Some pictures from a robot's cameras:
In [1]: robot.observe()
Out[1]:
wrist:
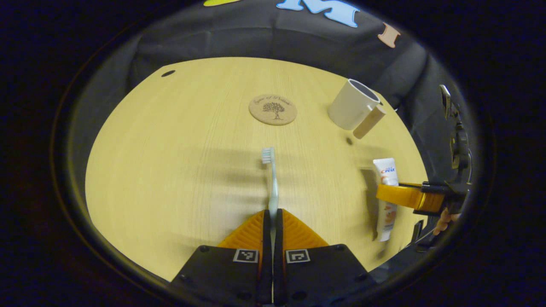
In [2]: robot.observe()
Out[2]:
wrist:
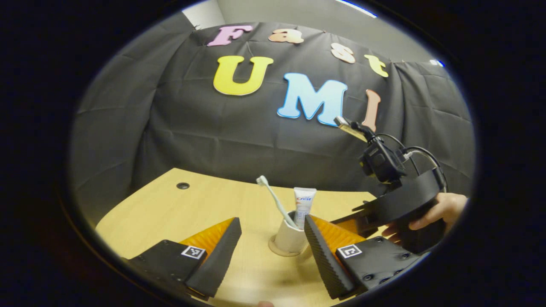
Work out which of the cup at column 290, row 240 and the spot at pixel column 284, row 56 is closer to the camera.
The cup at column 290, row 240, I think.

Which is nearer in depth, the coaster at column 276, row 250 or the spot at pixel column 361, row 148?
The coaster at column 276, row 250 is the nearer one.

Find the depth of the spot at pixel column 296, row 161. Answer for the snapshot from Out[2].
Roughly 0.792 meters from the viewpoint.

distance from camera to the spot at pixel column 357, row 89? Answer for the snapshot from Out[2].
It's 0.682 meters away.

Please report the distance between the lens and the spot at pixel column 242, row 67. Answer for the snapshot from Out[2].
It's roughly 0.665 meters from the lens.

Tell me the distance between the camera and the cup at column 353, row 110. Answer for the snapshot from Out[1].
Depth: 0.244 meters.

